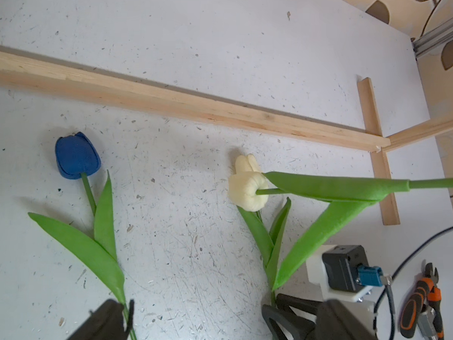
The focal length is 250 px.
1. Someone who gets it right says the cream tulip @ [257, 232] is on which side of the gripper in the camera view, right or left?
Right.
2. If someone named the wrong side of the cream tulip @ [257, 232] for the blue tulip @ [78, 155] from the camera's view, which side would a correction say: right or left?
Left.
